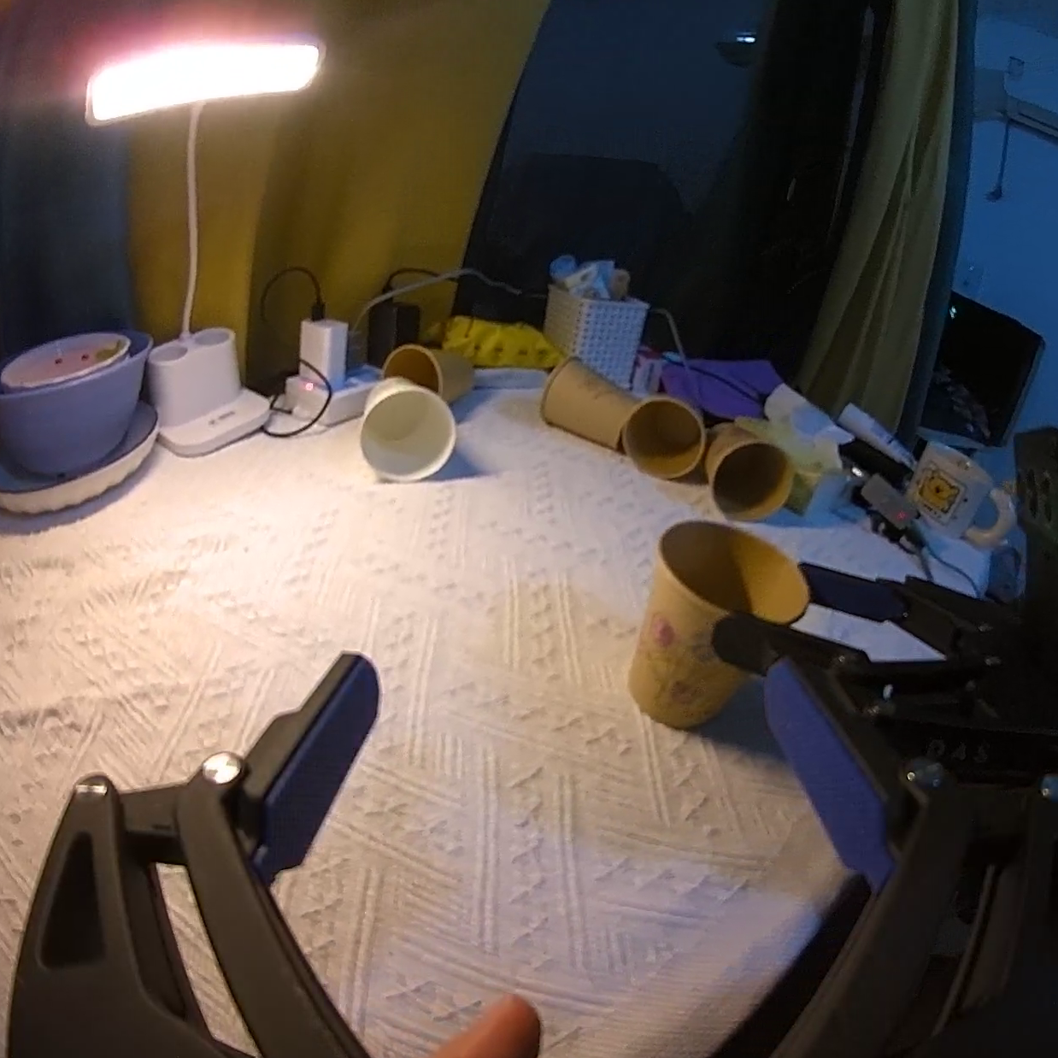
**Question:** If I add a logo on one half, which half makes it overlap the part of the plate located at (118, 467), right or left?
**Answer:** left

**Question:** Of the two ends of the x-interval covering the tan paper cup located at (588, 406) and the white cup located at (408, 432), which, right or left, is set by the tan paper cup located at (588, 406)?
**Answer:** right

